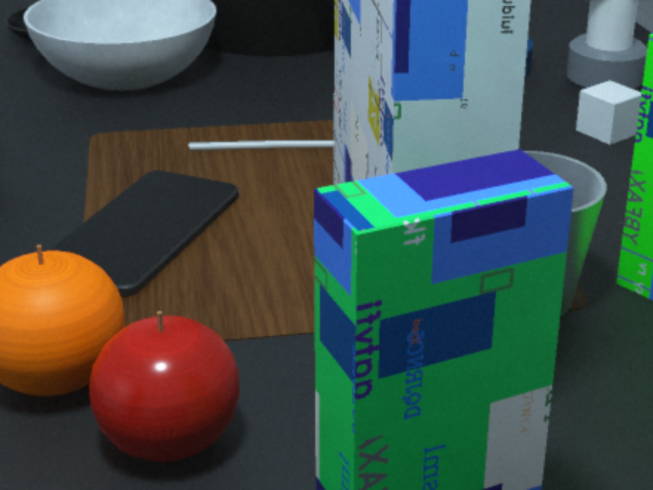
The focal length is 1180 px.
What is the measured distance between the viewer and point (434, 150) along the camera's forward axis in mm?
510

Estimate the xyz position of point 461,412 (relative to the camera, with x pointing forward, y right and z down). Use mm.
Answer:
(466, 54, 66)

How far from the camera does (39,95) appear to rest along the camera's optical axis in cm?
99.3

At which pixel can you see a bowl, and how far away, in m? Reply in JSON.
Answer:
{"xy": [122, 22], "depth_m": 1.076}

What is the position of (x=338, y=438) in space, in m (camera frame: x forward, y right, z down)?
(0.465, 0.005, 0.076)

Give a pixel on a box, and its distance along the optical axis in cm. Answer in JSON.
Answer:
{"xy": [436, 358], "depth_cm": 44.7}

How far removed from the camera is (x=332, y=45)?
109.0 centimetres

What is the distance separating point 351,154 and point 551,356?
21.0 centimetres

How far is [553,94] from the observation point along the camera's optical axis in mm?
1001

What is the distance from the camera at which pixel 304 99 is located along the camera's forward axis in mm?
987

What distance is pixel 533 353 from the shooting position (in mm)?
468

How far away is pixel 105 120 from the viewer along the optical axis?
94.7 centimetres

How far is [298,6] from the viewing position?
105.6cm
